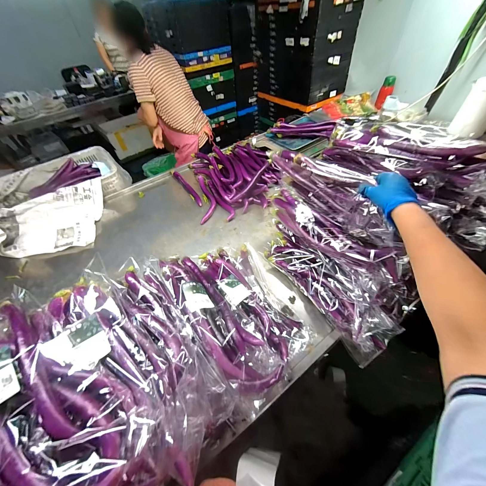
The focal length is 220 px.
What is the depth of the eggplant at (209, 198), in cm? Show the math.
Edge pixels: (200, 175), (203, 224)
Real span ≈ 23.0 cm
Span in pixels = √((203 - 200)² + (224 - 175)²) = 49 px
Depth = focal length × real span / span in pixels = 220 × 23.0 / 49 = 103.3 cm
